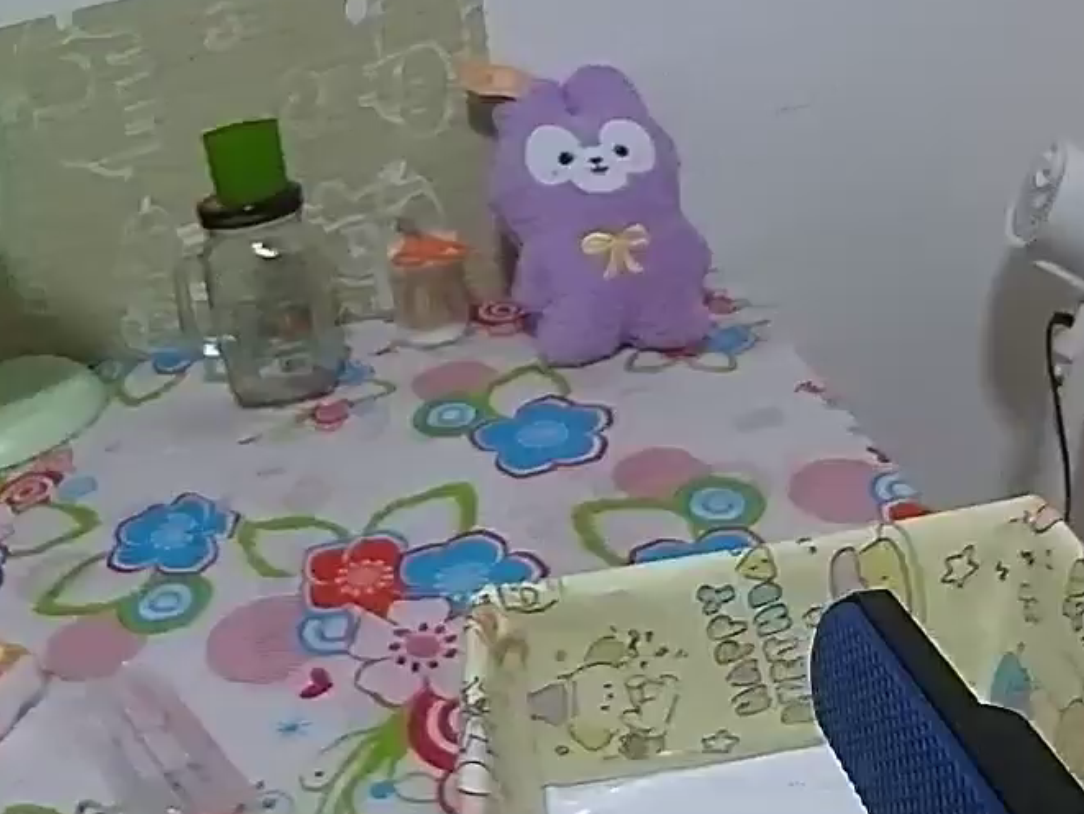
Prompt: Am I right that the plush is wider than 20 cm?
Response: nope

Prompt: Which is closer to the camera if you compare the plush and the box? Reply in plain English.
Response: The box is the nearer one.

